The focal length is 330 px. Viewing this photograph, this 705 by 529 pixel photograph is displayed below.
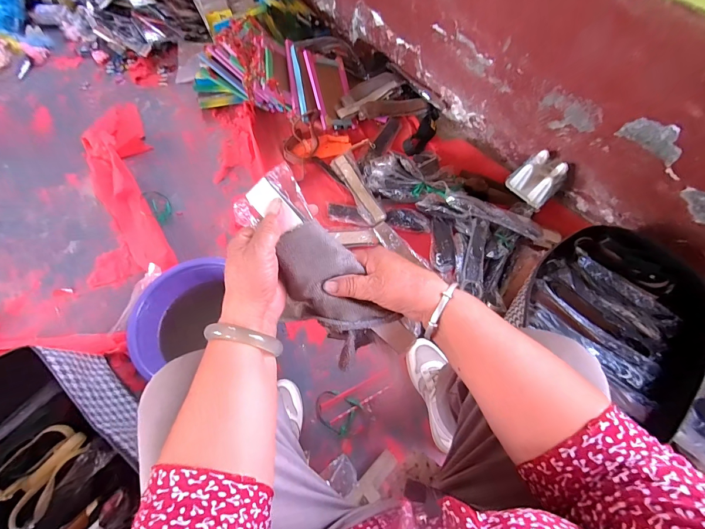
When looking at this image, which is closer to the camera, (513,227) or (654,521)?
(654,521)

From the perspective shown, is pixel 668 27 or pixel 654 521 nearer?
pixel 654 521

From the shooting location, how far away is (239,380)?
0.955 feet

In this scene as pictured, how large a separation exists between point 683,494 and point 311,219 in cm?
34.9

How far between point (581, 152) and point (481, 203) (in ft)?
1.02

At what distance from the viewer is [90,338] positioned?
79.6 centimetres

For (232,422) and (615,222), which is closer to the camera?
(232,422)

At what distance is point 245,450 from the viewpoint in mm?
278

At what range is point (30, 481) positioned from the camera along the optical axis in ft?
2.11

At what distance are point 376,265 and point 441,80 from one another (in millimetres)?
1020

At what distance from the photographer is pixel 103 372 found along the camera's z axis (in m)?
0.72

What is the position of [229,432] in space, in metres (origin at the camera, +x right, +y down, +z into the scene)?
(-0.101, 0.138, 0.274)

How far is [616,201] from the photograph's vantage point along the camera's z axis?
92.4cm

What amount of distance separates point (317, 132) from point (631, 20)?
800mm

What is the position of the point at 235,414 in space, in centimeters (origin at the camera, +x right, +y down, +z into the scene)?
(-9.8, 12.6, 28.1)

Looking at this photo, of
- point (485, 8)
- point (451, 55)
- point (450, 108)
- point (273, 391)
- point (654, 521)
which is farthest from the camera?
point (450, 108)

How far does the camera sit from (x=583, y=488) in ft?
0.86

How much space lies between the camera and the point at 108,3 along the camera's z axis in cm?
113.9

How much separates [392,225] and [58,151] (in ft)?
3.60

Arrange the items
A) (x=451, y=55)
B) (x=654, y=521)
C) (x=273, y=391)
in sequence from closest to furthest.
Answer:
(x=654, y=521) < (x=273, y=391) < (x=451, y=55)

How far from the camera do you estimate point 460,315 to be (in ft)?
1.03

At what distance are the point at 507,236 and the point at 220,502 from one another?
86.6cm

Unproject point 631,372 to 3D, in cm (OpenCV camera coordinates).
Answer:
(57.4, 22.2, 68.7)
